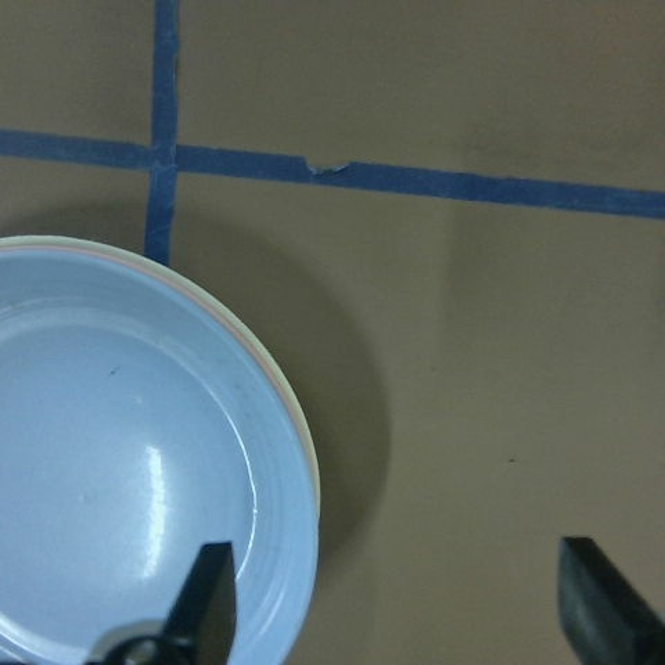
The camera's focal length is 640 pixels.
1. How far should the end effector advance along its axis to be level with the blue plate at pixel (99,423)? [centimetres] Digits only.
11.1
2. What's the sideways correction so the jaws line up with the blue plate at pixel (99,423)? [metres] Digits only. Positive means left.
0.116
